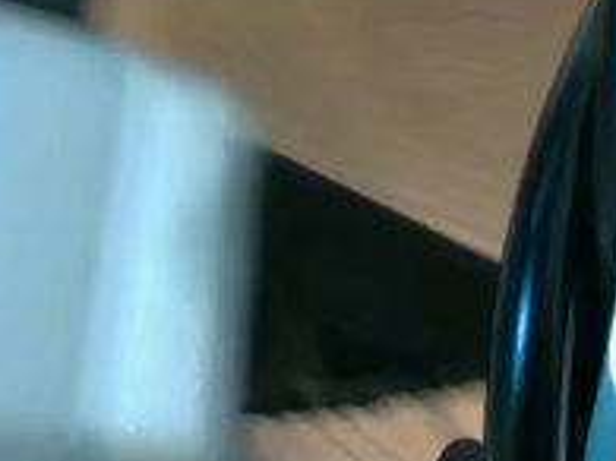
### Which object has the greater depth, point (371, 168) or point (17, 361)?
point (371, 168)

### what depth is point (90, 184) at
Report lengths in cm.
8.1 centimeters

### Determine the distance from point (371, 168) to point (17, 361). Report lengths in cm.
31.2 centimeters

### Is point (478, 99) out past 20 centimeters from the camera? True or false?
true

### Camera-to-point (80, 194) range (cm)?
8.1 centimeters

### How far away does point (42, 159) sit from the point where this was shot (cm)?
8.1 centimeters

